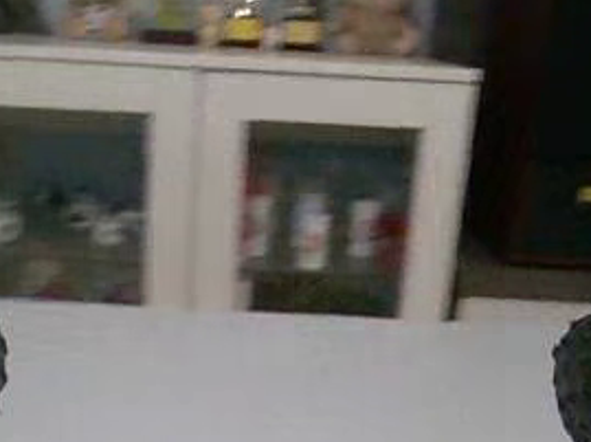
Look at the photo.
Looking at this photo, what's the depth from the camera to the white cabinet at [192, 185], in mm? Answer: 1096 mm
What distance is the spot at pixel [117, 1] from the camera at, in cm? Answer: 122.3 cm
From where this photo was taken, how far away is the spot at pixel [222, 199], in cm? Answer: 110.4 cm
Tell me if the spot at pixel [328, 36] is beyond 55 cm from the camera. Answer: Yes
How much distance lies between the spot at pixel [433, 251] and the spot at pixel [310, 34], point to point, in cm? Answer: 36.4 cm
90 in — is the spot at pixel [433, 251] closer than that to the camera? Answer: Yes
